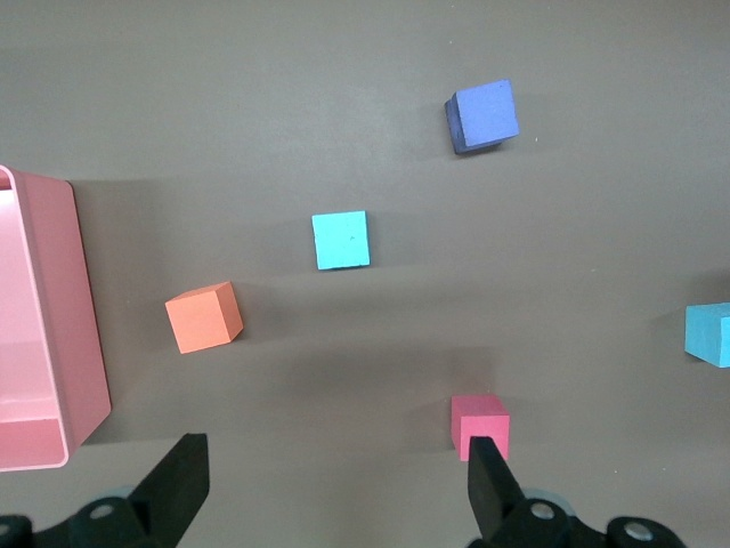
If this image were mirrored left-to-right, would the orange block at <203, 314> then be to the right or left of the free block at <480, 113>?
right

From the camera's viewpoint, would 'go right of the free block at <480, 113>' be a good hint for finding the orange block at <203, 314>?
no

